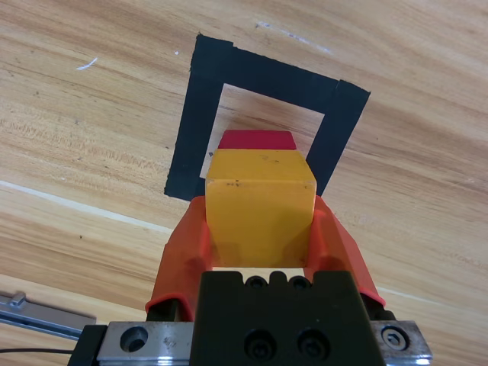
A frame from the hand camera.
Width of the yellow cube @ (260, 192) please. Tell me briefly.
It measures about 40 millimeters.

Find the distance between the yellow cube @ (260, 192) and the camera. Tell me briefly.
The yellow cube @ (260, 192) sits about 110 millimeters away.

